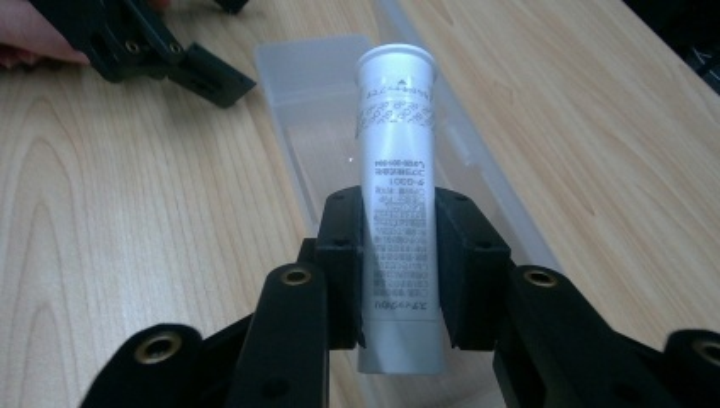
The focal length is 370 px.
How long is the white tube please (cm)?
9.2 cm
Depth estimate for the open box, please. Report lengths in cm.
20.9 cm
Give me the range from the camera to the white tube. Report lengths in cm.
9.7 cm
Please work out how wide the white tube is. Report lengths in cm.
1.9 cm
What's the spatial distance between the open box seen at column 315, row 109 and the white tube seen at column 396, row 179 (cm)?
12.7 cm
